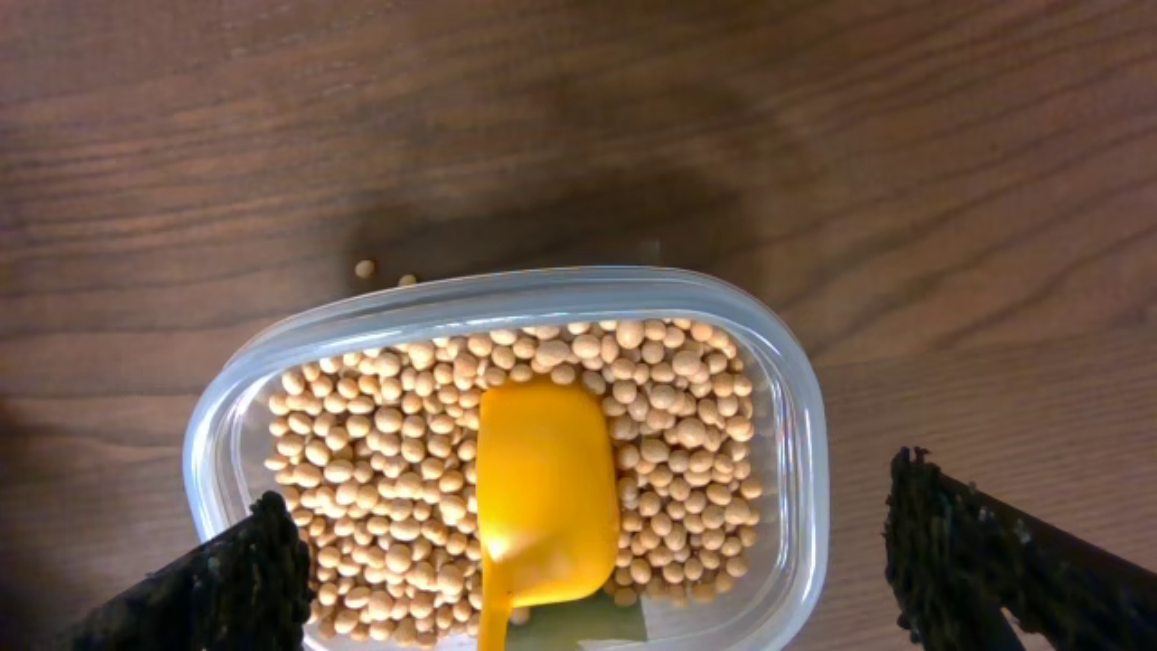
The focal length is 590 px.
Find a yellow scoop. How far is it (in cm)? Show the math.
Position in the image: (548, 500)
Opposite edges: (544, 382), (549, 601)
Size in the image = sqrt((549 - 544)^2 + (601 - 382)^2) = 219 px
Actual size: about 6.0 cm
Depth = focal length * actual size / size in the image = 590 * 6.0 / 219 = 16.2 cm
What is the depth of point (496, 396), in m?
0.16
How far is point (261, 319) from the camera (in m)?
0.21
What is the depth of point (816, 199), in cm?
20.5
